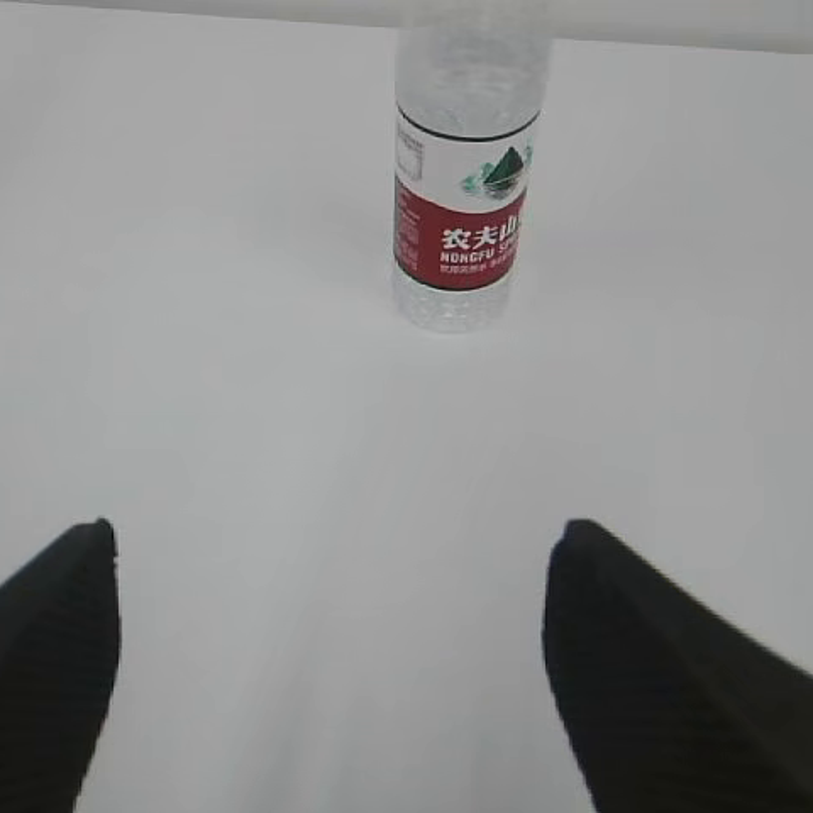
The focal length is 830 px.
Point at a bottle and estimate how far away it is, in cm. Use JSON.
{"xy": [471, 80], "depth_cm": 33.4}
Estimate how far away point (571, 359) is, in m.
0.434
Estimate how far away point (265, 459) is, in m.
0.403
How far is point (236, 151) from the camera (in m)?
0.550
